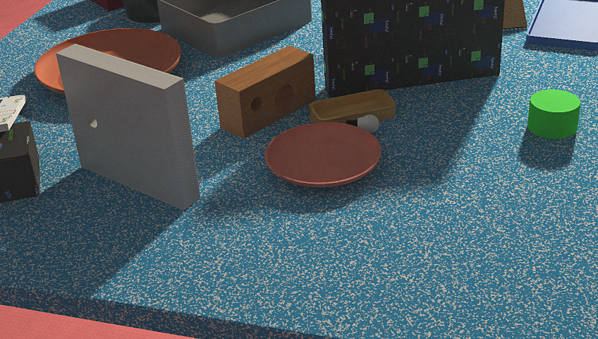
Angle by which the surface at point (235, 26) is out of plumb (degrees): 0
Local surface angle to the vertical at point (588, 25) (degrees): 90
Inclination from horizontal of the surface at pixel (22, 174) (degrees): 90
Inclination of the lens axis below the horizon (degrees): 33
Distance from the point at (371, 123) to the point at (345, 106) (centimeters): 7.7
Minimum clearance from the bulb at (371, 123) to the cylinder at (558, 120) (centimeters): 17.7
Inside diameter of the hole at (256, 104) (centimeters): 1.8
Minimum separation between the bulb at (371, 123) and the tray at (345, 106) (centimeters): 0.5
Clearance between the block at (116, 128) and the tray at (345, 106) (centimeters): 18.9
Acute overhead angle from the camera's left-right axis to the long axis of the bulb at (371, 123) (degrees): 3
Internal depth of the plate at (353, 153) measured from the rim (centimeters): 1.3
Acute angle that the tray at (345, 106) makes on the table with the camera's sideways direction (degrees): 17
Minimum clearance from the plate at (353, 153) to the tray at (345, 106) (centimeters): 0.6
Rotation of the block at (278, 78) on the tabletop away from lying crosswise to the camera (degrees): 45
